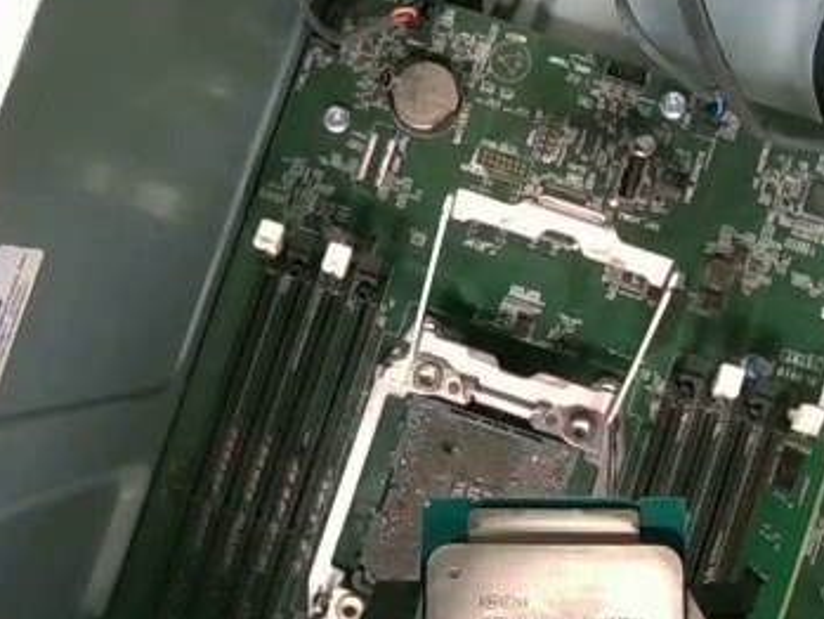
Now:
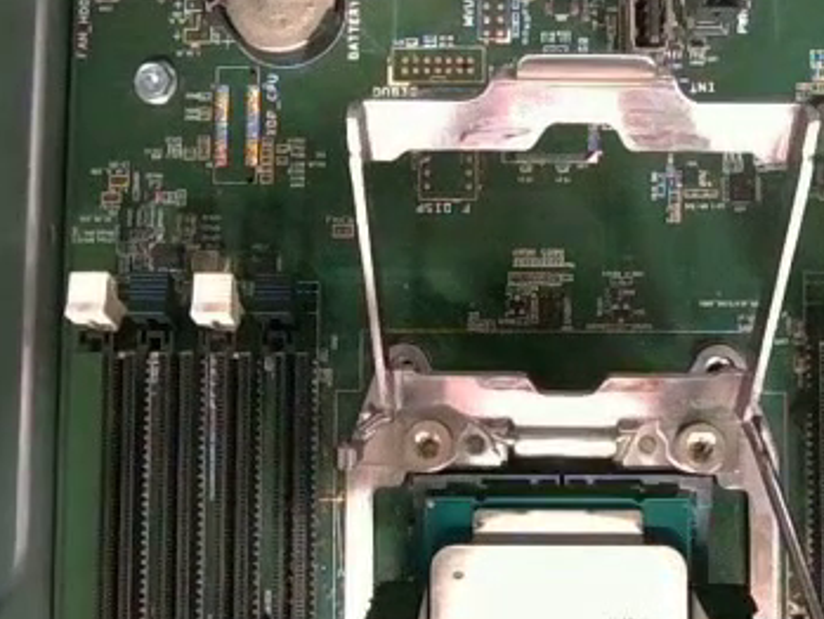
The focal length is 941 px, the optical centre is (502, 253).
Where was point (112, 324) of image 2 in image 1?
[274, 254]
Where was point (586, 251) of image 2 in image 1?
[553, 299]
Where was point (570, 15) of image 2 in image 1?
[589, 158]
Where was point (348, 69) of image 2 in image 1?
[451, 148]
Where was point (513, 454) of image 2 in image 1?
[473, 400]
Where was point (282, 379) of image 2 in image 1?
[356, 314]
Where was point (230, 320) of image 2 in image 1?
[341, 273]
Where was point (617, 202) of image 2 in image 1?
[580, 276]
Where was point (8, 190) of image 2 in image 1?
[240, 159]
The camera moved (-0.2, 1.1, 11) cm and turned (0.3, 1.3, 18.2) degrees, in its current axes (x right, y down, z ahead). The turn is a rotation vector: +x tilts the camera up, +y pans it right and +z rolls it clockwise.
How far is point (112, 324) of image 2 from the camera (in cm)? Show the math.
In image 1: (274, 254)
Lens distortion: small
With the camera's turn undone = (274, 254) rotated by (-0.3, -1.3, -18.2) degrees = (264, 334)
Disparity in x = 264 − 112 = 152 px
Pixels from centre = 264 − 502 = -238 px
Depth = (focal length × move right − pixels from centre × move ahead) / disparity = (941 × (-0.2) − (-238) × 11) / 152 = (-188.2 − (-2618)) / 152 = 2429.8 / 152 = 16.0 cm
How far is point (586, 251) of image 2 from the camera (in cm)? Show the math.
In image 1: (553, 299)
Lens distortion: small
With the camera's turn undone = (553, 299) rotated by (-0.3, -1.3, -18.2) degrees = (545, 289)
Disparity in x = 545 − 586 = -41 px
Pixels from centre = 545 − 502 = 43 px
Depth = (focal length × move right − pixels from centre × move ahead) / disparity = (941 × (-0.2) − 43 × 11) / (-41) = (-188.2 − 473) / (-41) = -661.2 / (-41) = 16.1 cm
